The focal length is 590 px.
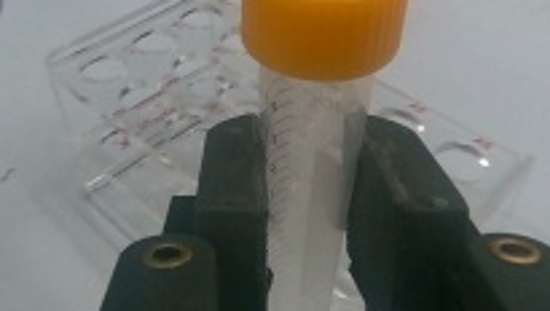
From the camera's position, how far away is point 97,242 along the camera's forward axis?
244 mm

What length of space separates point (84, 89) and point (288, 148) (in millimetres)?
147

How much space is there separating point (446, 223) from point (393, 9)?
1.10 inches

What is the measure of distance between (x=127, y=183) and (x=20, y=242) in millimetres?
54

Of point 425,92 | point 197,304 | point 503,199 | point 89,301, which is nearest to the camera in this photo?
point 197,304

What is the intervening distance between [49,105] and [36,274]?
10.7 centimetres

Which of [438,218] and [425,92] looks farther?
[425,92]

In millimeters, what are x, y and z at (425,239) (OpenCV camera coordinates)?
(19, 11, 74)

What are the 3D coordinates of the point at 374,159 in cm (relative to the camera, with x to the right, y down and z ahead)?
(1.4, 0.1, 8.4)

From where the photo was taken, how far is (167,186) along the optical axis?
209 millimetres

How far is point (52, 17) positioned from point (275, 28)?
34.1cm

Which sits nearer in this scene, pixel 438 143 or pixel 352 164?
pixel 352 164

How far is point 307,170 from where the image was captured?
81 millimetres

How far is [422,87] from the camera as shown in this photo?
0.321 meters

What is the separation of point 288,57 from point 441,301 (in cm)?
3.8

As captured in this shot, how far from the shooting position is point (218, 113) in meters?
0.198

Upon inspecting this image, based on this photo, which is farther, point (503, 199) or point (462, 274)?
point (503, 199)

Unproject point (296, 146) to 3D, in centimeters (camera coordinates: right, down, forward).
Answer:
(0.3, -0.1, 7.8)

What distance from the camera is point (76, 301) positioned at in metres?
0.224

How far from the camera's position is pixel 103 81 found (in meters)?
0.205

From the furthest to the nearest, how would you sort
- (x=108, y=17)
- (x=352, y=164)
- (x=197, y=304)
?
(x=108, y=17), (x=352, y=164), (x=197, y=304)

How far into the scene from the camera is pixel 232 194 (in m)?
0.077

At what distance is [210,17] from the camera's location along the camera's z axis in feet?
0.779
